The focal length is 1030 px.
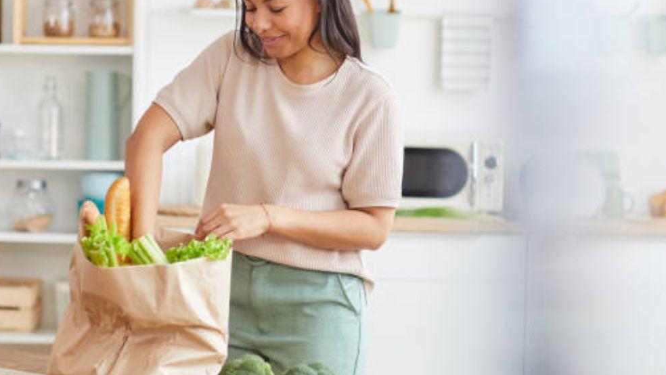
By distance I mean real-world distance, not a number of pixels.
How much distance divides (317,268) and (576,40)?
118cm

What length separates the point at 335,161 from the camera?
161 cm

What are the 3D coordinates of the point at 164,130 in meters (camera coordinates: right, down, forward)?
(-0.27, -0.09, 1.65)

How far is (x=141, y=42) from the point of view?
381 centimetres

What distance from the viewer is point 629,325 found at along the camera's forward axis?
17.7 inches

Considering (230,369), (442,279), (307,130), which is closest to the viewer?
(230,369)

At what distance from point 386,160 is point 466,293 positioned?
43.7 inches

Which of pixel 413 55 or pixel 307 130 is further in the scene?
pixel 413 55

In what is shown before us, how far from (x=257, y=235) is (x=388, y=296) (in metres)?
2.12

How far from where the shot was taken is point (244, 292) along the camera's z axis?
5.25 ft

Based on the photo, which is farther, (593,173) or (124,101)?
(124,101)

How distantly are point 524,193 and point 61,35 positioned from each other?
3640mm

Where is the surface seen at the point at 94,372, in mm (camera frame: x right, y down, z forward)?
(-299, 232, 1288)

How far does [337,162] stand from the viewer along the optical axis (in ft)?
5.28

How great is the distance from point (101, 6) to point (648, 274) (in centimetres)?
361

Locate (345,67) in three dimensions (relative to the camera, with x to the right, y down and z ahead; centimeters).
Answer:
(2, -19, 163)

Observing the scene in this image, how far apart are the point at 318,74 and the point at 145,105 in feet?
8.00

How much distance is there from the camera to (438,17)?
4.02 metres

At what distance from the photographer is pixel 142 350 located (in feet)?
4.18

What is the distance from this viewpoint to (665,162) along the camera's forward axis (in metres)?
0.45

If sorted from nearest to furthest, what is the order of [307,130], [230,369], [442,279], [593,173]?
[593,173]
[230,369]
[307,130]
[442,279]

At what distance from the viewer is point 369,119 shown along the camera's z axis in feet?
5.26

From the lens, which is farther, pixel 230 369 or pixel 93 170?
pixel 93 170
